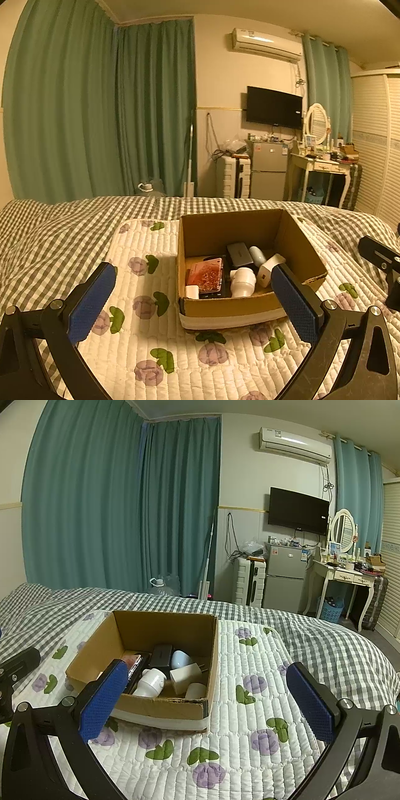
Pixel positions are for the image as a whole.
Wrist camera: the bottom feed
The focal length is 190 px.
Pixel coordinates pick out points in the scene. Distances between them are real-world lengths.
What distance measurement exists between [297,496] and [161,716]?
2.221 m

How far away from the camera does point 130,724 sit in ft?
0.842

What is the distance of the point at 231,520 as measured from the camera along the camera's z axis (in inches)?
76.93

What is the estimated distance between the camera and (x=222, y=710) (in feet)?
0.915

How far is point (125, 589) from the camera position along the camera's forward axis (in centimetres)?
193.5

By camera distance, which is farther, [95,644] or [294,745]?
[95,644]

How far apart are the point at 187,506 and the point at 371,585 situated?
2.258m

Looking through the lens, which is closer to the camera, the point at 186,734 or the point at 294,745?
the point at 294,745

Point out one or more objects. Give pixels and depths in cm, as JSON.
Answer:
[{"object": "open cardboard box", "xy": [101, 650], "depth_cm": 32.0}, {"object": "dressing table", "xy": [347, 577], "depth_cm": 148.4}, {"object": "quilt", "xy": [257, 710], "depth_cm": 26.4}, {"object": "small fridge", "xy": [284, 577], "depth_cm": 170.0}, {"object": "white plug adapter", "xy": [184, 677], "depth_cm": 29.6}, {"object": "dark grey power bank", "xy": [162, 655], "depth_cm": 35.2}]

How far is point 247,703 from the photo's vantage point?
0.922ft

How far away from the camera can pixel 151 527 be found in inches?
83.66

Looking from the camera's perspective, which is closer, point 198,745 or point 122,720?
point 198,745

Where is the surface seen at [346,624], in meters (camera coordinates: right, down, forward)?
(1.773, 0.290, 1.786)

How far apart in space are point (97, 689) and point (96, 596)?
1.998 feet

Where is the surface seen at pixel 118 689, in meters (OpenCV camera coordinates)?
(-0.042, 0.045, 0.082)

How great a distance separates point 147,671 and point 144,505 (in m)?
2.168

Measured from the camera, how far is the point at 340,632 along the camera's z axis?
0.342m

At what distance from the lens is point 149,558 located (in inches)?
88.73
